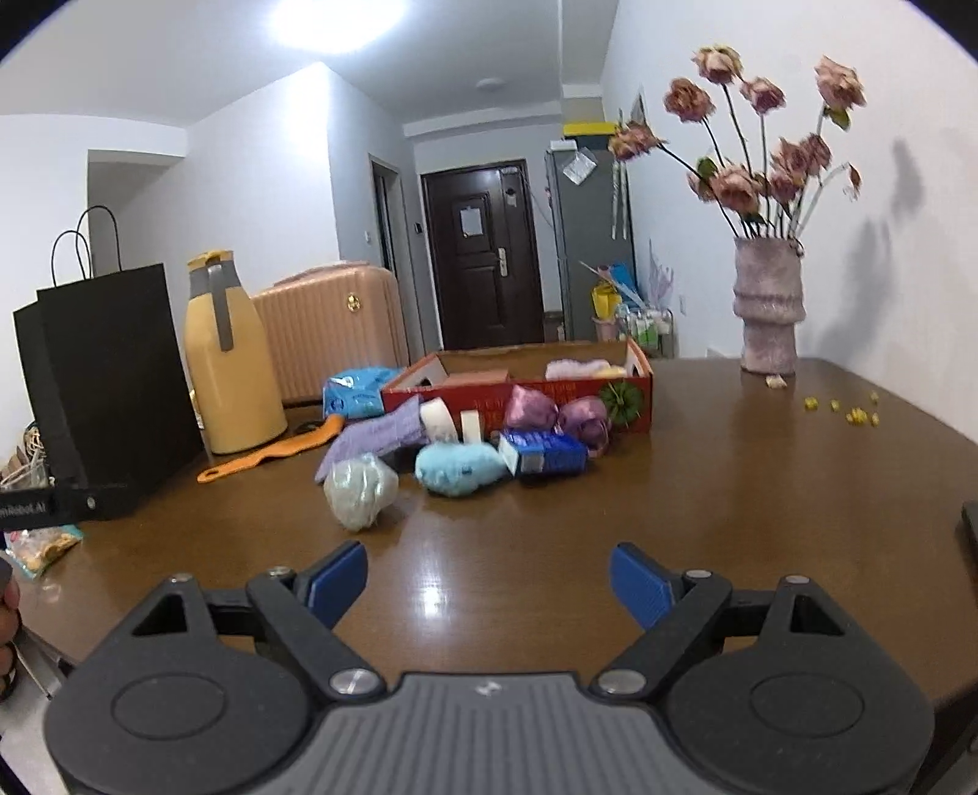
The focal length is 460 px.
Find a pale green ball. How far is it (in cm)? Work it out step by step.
Pixel: (359, 489)
Opposite edges: (334, 516), (384, 462)
Apparent span = √((384 - 334)² + (516 - 462)²) = 74 px
Physical span ≈ 6.6 cm
Distance = focal length × physical span / apparent span = 460 × 6.6 / 74 = 41.0 cm
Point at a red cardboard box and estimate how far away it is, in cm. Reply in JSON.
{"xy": [469, 395], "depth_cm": 52.9}
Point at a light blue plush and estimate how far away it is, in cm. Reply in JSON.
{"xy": [458, 467], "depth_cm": 41.2}
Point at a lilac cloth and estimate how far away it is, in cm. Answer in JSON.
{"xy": [372, 437], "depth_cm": 49.1}
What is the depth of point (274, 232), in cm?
272.3
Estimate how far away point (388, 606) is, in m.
0.289
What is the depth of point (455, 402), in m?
0.535
